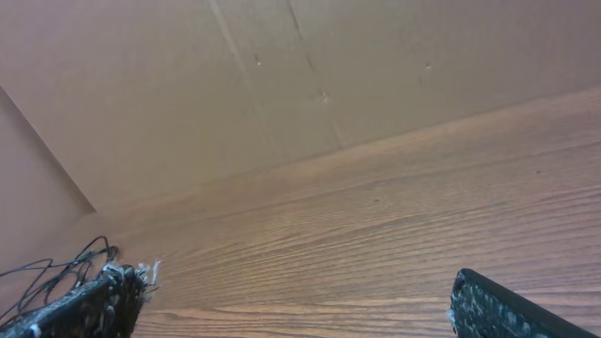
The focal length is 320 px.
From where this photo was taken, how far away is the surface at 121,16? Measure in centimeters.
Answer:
The depth is 63cm.
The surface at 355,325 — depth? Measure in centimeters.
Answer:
Estimated at 29cm.
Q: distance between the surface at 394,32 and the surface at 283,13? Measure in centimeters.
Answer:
Just about 20cm.
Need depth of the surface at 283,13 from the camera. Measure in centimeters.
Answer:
55cm from the camera.
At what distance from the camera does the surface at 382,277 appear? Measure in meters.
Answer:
0.32m or so.
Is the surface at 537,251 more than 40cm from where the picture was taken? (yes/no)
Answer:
no
